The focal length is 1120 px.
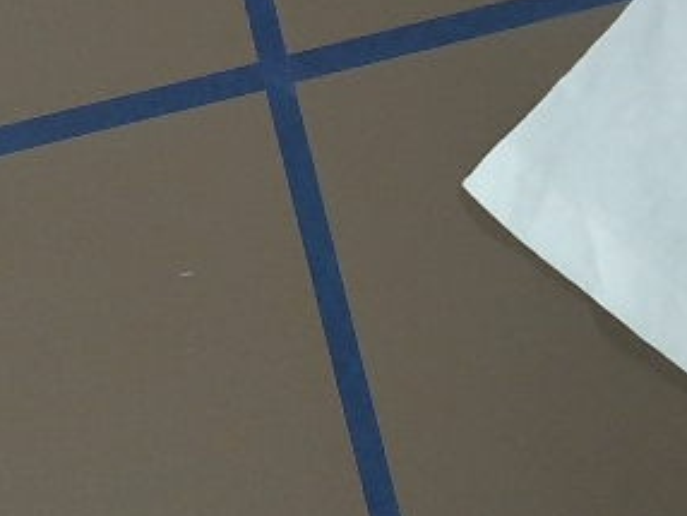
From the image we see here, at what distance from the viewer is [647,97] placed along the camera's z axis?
1.246 ft

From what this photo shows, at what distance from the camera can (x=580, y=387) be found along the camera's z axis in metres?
0.38

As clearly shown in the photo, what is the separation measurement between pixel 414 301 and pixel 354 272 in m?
0.02

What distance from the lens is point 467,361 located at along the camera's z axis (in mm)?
378

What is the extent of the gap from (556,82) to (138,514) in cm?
20.1

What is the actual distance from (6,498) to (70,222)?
0.09 m

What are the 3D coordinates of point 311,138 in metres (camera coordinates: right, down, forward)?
(-0.011, -0.041, 0.378)

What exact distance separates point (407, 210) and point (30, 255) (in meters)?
0.13

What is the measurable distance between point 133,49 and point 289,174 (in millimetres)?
70

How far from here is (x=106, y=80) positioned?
0.38m

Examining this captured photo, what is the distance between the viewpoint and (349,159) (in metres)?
0.38

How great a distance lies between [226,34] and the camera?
37.8 cm

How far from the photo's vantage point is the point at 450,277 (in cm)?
37.8

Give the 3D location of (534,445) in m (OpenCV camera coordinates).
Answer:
(0.062, 0.061, 0.377)

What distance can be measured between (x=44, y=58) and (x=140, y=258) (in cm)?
7.7

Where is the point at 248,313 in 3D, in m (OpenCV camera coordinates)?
(-0.032, 0.018, 0.377)

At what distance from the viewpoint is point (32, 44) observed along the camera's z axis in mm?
377

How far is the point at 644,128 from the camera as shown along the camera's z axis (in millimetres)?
379
